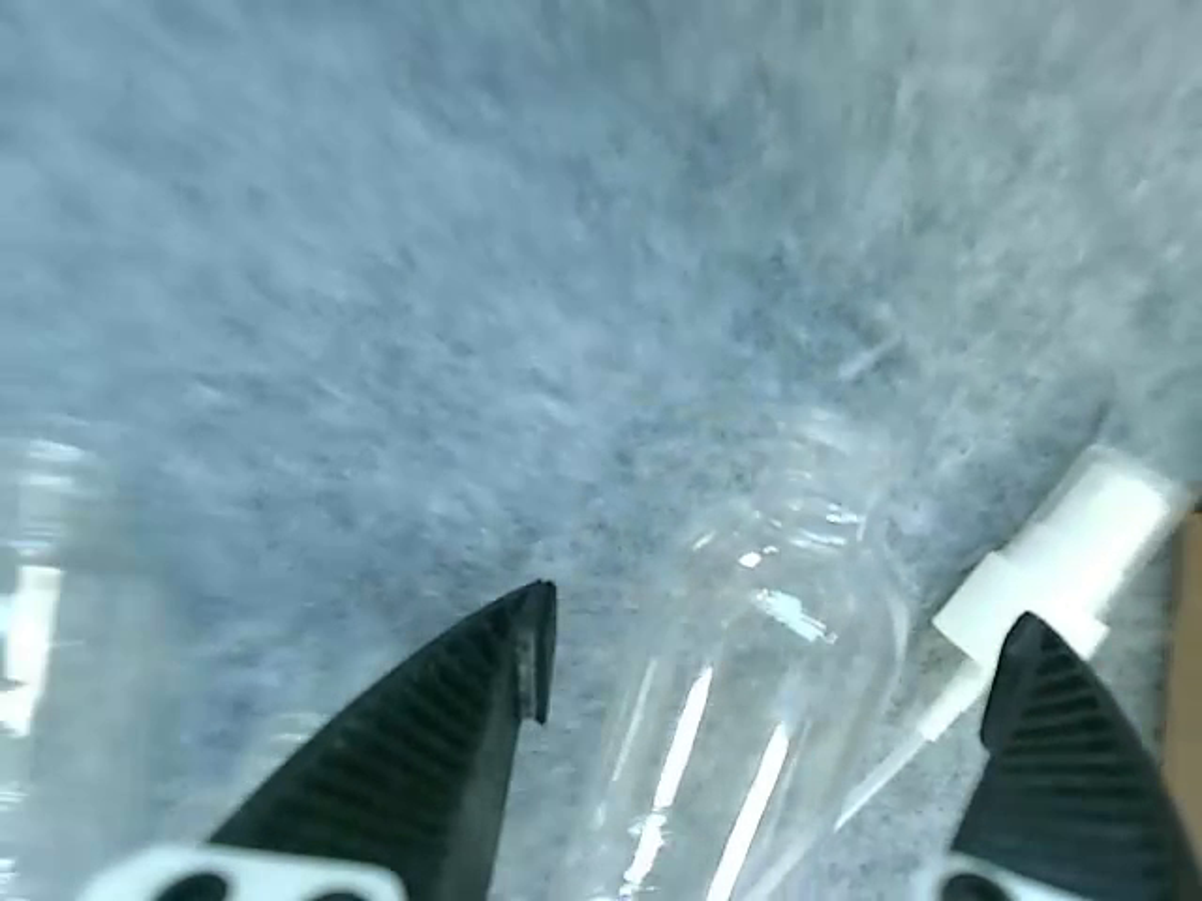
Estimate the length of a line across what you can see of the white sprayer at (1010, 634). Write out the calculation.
True size ≈ 9.0 cm
Opposite edges: (834, 824), (1162, 473)
Size in pixels = √((1162 − 834)² + (824 − 473)²) = 480 px
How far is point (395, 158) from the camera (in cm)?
13.7
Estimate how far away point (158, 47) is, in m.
0.13
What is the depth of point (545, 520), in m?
0.15
